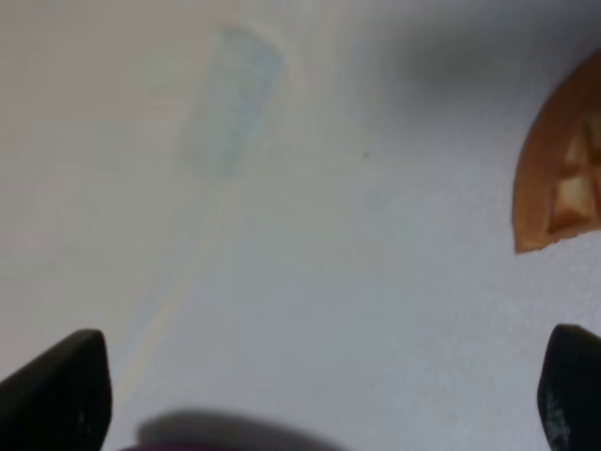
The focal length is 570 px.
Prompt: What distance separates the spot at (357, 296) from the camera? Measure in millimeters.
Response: 288 mm.

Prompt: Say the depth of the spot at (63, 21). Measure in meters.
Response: 0.272 m.

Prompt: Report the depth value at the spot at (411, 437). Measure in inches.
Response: 11.8 in.

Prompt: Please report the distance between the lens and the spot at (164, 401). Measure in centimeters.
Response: 31.0 cm.

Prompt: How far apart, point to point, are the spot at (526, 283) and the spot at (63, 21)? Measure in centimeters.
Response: 25.4 cm.

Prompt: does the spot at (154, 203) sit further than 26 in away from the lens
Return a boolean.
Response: False

